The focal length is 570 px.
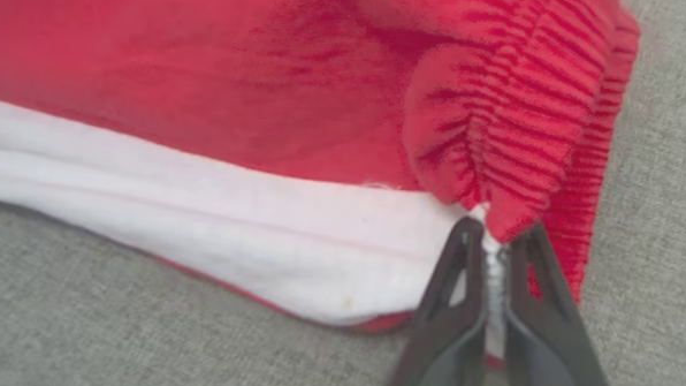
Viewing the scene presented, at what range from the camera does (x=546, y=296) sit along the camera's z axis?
3.02 inches

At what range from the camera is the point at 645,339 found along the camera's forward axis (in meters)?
0.103

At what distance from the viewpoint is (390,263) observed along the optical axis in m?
0.108

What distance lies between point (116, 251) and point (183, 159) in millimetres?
24

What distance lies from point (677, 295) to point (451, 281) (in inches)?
2.21

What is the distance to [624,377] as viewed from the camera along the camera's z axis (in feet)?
0.330

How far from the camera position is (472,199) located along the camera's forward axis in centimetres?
9.6

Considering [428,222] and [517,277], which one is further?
[428,222]

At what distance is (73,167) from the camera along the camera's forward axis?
0.464ft

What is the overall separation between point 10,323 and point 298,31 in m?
0.085

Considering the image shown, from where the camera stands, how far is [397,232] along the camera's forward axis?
0.110 meters

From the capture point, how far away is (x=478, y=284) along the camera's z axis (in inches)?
3.15

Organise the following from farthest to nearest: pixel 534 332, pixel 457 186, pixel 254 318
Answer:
1. pixel 254 318
2. pixel 457 186
3. pixel 534 332

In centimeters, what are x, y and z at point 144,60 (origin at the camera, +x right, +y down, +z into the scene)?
(-4.0, -2.7, 12.6)

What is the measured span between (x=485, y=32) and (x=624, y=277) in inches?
2.39

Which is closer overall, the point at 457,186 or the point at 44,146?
the point at 457,186

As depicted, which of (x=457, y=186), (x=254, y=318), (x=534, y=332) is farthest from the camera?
(x=254, y=318)

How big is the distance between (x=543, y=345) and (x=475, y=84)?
0.136ft

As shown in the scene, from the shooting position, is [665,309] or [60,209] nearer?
[665,309]

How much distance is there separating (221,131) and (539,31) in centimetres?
6.9

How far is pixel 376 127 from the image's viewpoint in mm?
112

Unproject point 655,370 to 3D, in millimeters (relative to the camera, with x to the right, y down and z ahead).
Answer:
(58, 34, 100)

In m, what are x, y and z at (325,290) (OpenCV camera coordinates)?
(-0.003, 0.018, 0.113)
